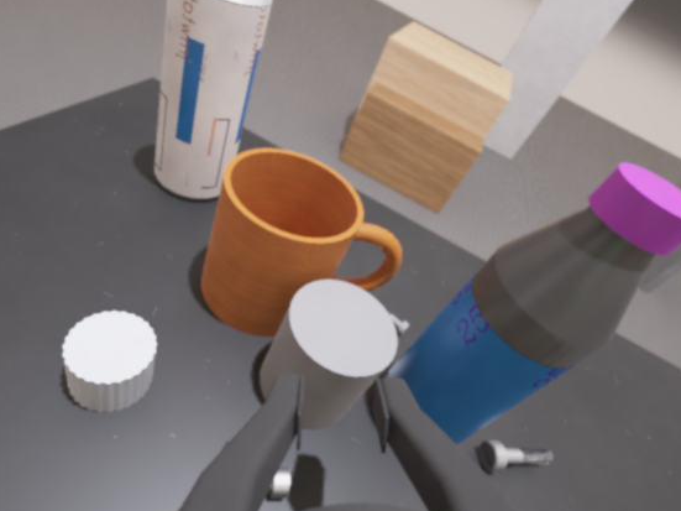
The distance from the camera to the cylinder at (331,348) comes out to 18 cm.
The estimated distance from the bolt at (398,324) to the cylinder at (331,348) is 10 cm.
The distance from the camera to the bolt at (398,324) comes out to 27 cm.
Seen from the camera, the mug at (273,259) lies at a depth of 19 cm.
The z-distance from the camera to the cap at (109,360) is 16 cm.
From where the picture was taken, point (52,260) is about 22 cm away.
The range from the camera to the bottle at (544,302) is 15 cm.
